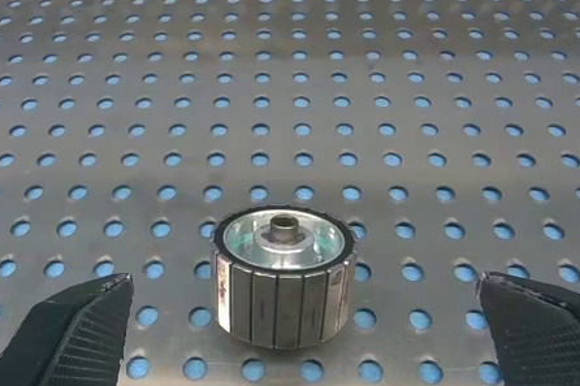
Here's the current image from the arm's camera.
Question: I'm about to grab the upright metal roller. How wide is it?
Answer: ~3.6 centimetres.

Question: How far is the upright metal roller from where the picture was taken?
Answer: ~12.8 centimetres.

